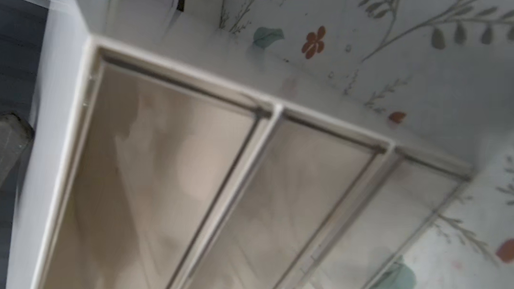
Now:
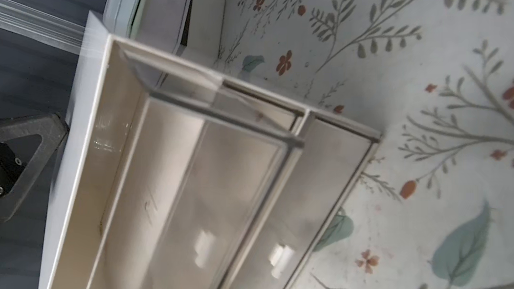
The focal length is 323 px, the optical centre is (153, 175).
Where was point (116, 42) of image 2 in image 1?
[100, 48]
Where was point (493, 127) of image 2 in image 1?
out of view
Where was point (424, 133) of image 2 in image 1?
out of view
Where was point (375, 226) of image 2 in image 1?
out of view
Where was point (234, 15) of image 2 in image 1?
out of view
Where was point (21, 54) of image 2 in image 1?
out of view
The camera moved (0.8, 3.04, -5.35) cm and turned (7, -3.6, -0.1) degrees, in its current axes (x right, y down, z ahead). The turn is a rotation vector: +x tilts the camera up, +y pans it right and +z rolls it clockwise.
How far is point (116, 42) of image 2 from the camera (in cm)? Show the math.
In image 1: (100, 48)
Lens distortion: small, but non-square pixels can throw off triangulation
Depth by eye ~ 11.5 cm
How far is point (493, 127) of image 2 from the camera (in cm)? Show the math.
In image 1: out of view, so can't triangulate
Depth by eye ~ 12.6 cm
